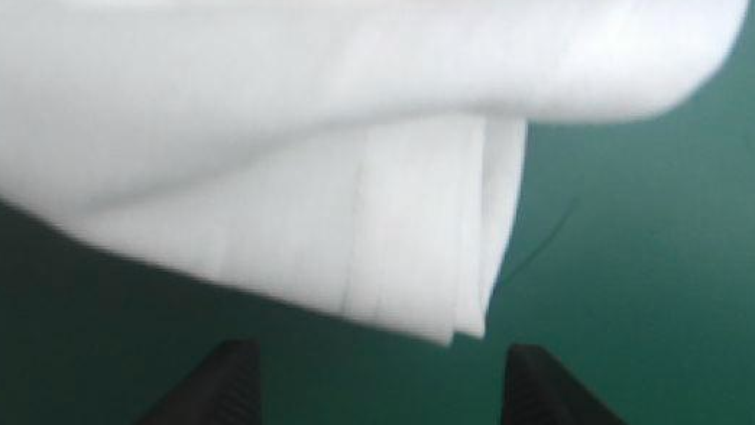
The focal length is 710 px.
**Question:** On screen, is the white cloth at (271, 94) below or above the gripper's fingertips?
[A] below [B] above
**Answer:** B

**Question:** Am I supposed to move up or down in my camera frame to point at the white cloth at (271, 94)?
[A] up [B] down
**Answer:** A

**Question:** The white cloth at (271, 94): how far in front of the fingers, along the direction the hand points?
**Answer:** 27 millimeters

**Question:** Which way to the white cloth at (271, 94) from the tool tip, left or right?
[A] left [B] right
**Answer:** A

